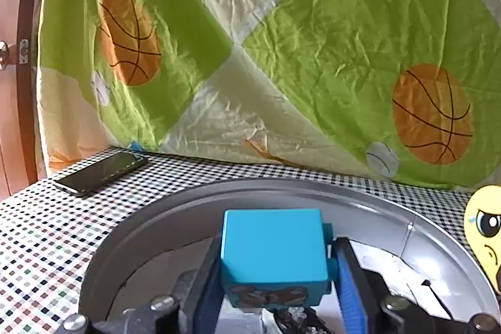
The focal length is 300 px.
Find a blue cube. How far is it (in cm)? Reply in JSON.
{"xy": [272, 252], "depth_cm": 10.6}
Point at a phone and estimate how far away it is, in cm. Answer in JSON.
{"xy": [101, 172], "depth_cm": 41.0}
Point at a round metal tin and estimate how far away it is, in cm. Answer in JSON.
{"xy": [451, 252], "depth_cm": 21.2}
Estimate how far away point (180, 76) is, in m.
0.461
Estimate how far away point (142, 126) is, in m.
0.481
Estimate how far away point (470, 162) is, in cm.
44.7
